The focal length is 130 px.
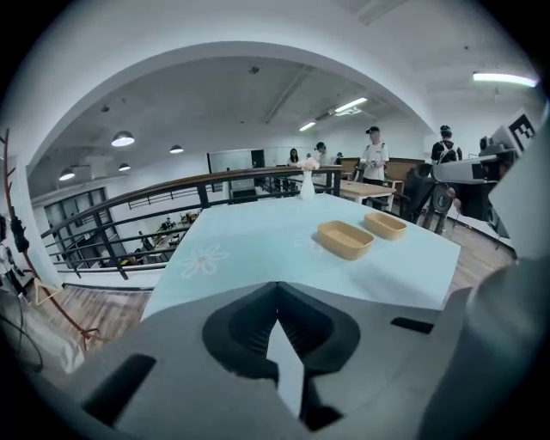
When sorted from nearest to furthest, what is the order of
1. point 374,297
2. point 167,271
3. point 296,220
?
point 374,297
point 167,271
point 296,220

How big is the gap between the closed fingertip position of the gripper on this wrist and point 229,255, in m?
0.300

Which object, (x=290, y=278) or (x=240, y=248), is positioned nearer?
(x=290, y=278)

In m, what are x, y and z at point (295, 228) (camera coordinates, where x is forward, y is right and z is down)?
(0.509, 0.080, 0.037)

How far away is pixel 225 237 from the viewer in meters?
0.469

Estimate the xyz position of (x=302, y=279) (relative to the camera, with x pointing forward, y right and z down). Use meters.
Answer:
(0.271, 0.062, 0.136)

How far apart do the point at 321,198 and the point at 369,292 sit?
2.559ft

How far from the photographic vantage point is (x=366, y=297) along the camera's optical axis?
0.664 feet

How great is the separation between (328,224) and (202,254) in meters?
0.434

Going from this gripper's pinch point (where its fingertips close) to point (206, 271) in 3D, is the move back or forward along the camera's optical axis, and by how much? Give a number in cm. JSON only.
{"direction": "forward", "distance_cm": 19.3}

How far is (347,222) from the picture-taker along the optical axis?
1.734 feet

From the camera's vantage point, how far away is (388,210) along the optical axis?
139.3 centimetres

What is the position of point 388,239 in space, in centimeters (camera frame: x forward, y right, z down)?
(36.6, 39.6, 7.2)

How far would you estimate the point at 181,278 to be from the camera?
10.94 inches

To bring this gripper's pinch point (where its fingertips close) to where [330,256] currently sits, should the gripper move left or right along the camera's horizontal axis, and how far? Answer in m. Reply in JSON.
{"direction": "right", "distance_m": 0.145}

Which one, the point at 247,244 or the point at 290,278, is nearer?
the point at 290,278

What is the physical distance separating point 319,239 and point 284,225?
16.6 cm

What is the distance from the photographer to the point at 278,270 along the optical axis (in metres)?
0.306

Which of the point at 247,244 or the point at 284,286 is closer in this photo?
the point at 284,286

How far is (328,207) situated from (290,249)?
0.465 meters

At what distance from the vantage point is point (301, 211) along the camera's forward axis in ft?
2.231

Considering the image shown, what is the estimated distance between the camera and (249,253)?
0.377 m

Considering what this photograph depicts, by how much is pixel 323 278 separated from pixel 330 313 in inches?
9.41

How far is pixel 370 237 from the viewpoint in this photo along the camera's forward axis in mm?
333

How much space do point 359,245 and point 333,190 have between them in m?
1.061

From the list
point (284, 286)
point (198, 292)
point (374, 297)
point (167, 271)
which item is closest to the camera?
point (284, 286)

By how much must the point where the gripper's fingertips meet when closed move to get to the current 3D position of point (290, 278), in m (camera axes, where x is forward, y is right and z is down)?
(0.168, 0.026, 0.083)
